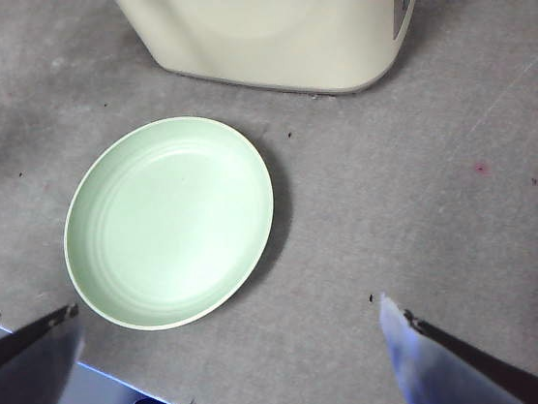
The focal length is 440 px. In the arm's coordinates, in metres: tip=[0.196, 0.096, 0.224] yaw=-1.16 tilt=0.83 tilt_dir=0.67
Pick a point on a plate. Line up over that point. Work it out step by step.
Plate: at (168, 222)
Spot straight below the gripper: (311, 381)
Gap right in the picture ≈ -0.118 m
Gap up in the picture ≈ 0.139 m
Picture right, in the arm's axes = (cos(yaw), sin(yaw)) = (cos(-1.16), sin(-1.16)) = (0.399, -0.917)
Picture up, in the arm's axes = (-sin(yaw), cos(yaw)) = (0.917, 0.399)
Move = gap right · picture right + gap up · picture up = -0.118 · (0.399, -0.917) + 0.139 · (0.917, 0.399) = (0.080, 0.164) m
Target = tip + move = (0.196, 0.096) + (0.080, 0.164) = (0.276, 0.260) m
Length of the move = √(0.080² + 0.164²) = 0.182 m
Lined up already (within 0.02 m)? 0.182 ≥ 0.02, so no
